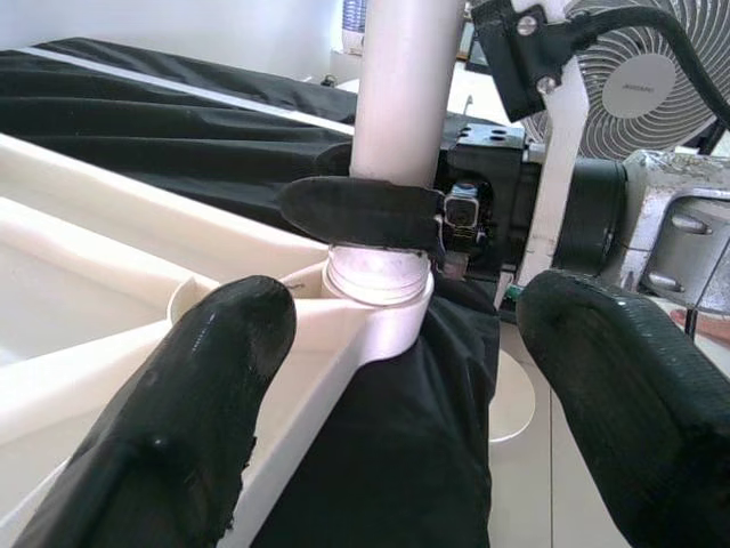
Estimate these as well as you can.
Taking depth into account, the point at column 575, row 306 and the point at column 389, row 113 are 112 mm apart.
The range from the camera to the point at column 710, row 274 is 145 mm.
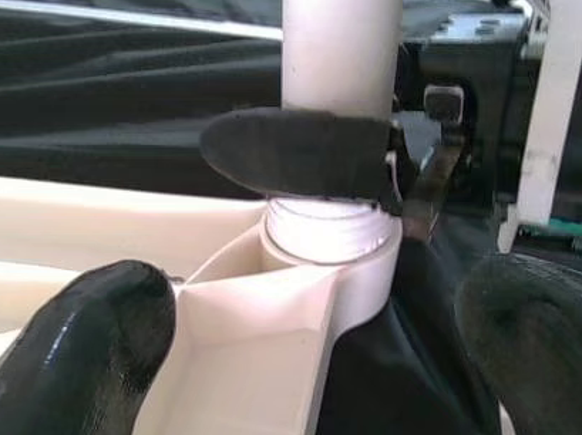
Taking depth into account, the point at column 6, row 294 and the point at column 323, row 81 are 121 mm apart.
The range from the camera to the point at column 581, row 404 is 68 mm.
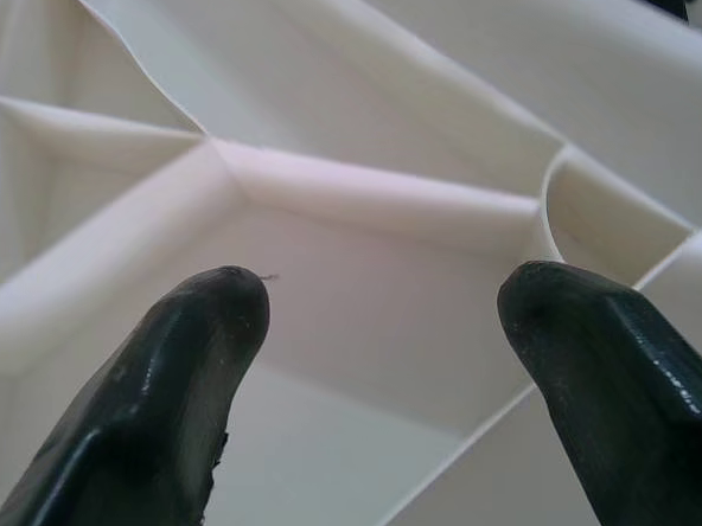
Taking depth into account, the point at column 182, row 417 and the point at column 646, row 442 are 60 mm apart.
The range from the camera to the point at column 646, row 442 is 62 mm.
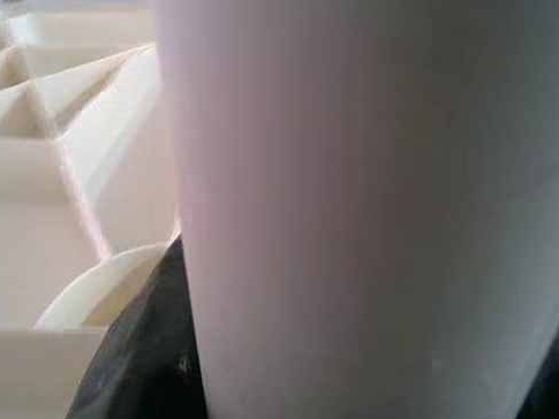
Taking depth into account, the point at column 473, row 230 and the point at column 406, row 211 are 8 mm apart.
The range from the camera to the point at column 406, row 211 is 47 mm.
